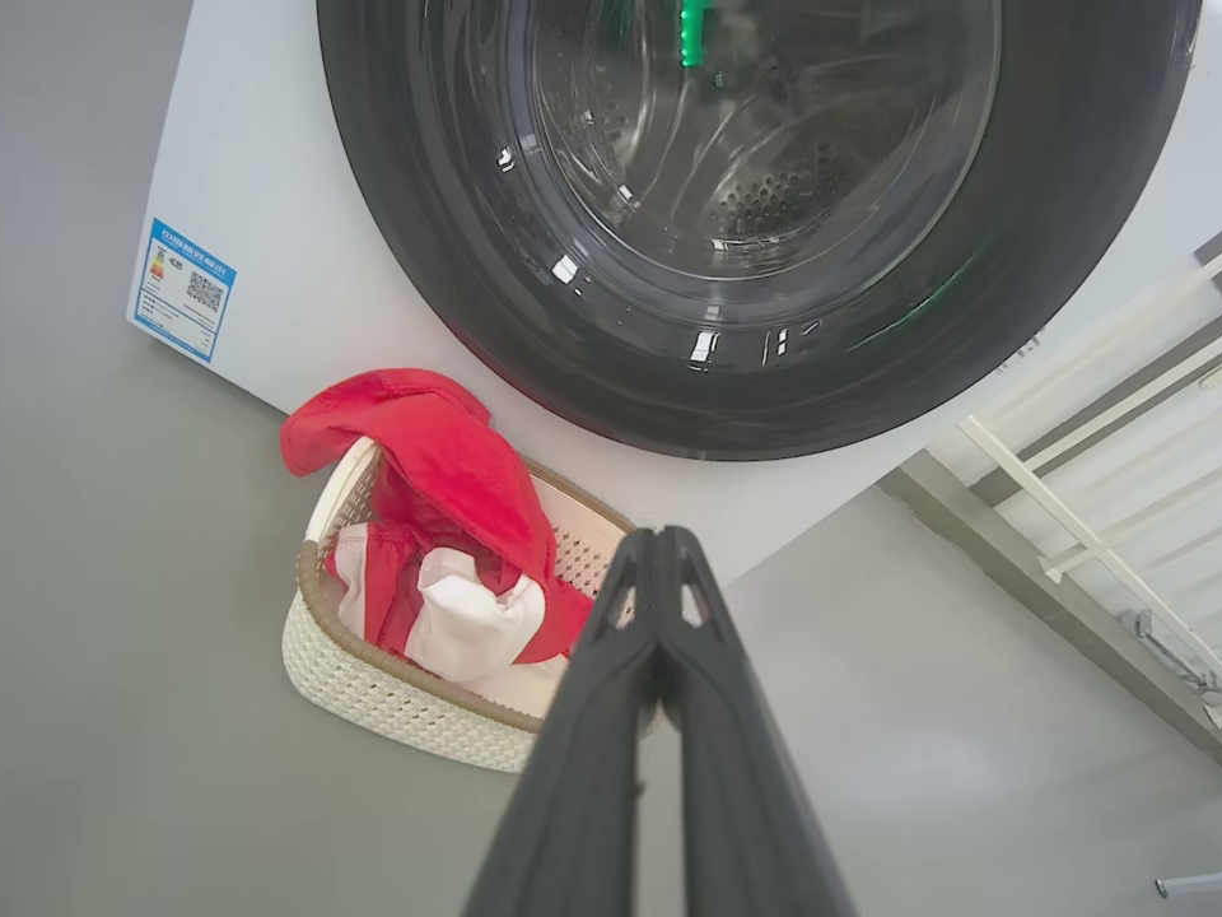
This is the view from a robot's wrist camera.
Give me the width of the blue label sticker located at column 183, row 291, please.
~7.2cm

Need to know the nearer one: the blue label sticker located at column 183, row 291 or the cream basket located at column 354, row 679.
the cream basket

